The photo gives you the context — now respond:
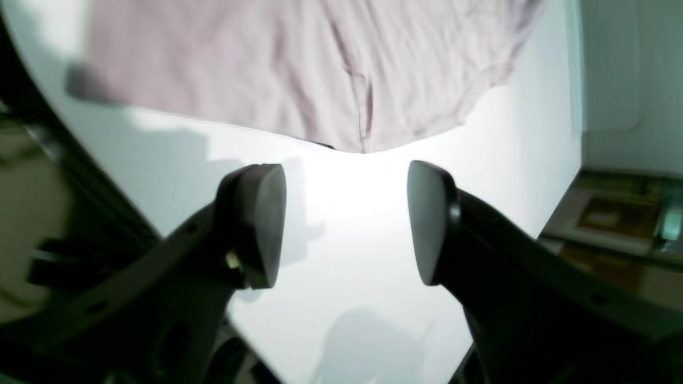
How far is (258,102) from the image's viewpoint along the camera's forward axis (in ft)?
0.789

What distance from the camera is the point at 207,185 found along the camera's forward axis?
22.9 centimetres

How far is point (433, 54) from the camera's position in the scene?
1.171 ft

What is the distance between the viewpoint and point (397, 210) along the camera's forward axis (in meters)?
0.371

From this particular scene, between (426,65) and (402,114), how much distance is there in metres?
0.070

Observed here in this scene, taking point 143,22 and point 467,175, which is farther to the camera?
point 467,175

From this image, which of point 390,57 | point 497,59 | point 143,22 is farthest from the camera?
point 497,59

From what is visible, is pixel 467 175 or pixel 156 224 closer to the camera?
pixel 156 224

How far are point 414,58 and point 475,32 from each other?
5.17 inches

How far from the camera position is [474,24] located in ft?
1.296

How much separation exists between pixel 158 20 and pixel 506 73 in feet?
1.571

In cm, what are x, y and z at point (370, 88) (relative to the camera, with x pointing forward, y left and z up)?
(31.0, -3.0, 11.0)

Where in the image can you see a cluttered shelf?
[613,224]

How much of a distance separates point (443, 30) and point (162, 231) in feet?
1.222

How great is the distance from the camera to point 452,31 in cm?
37.0

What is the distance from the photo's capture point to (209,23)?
20.7cm

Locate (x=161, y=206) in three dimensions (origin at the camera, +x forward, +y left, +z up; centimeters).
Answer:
(20.9, 13.0, -1.0)

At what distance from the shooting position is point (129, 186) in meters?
0.196
